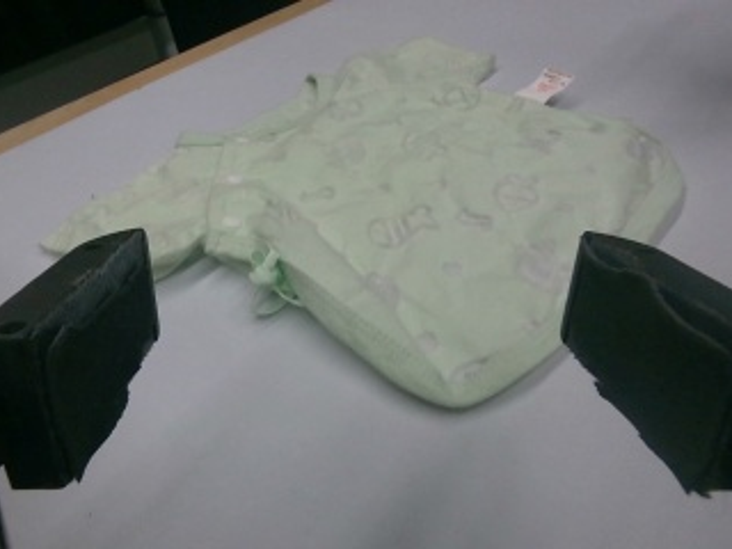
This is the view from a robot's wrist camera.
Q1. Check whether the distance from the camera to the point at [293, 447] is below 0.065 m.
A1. no

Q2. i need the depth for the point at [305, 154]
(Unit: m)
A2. 0.286

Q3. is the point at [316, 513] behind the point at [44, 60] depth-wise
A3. no

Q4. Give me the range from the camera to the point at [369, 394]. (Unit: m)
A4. 0.170

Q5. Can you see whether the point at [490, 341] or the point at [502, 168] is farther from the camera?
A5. point at [502, 168]

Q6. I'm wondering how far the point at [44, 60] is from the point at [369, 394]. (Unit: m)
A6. 1.773

